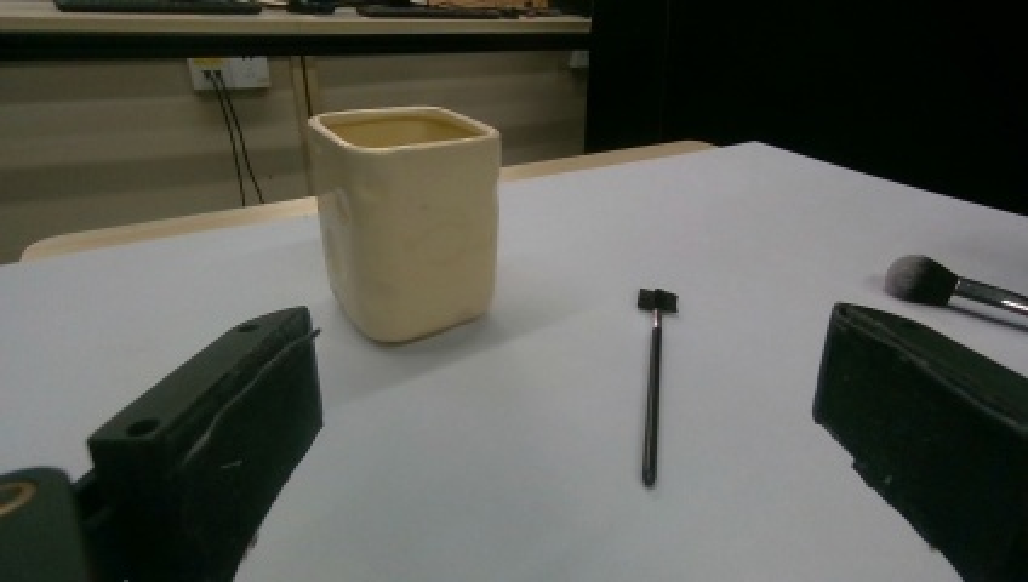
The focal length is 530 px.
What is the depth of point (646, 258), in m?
0.399
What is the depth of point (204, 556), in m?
0.061
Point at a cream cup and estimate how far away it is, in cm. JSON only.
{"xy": [406, 219], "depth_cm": 24.8}
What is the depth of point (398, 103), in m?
1.563
